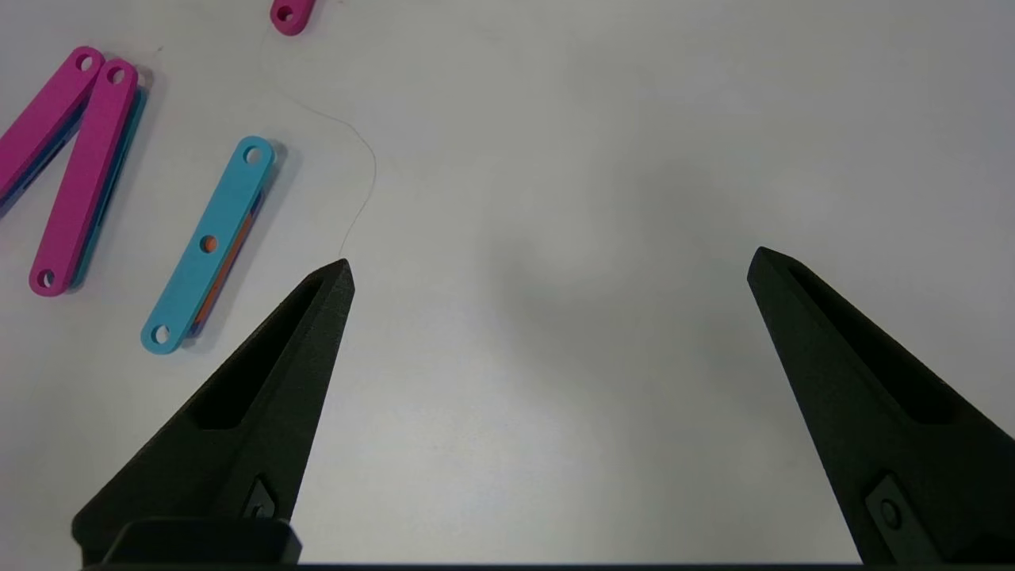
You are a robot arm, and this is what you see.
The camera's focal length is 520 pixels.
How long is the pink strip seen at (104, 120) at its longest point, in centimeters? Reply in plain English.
From one end to the other, the pink strip seen at (104, 120) is roughly 12.9 cm.
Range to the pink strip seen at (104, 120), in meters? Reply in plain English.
The estimated depth of the pink strip seen at (104, 120) from the camera is 0.268 m.
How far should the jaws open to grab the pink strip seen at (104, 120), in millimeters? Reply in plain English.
The pink strip seen at (104, 120) is approximately 21 mm in width.
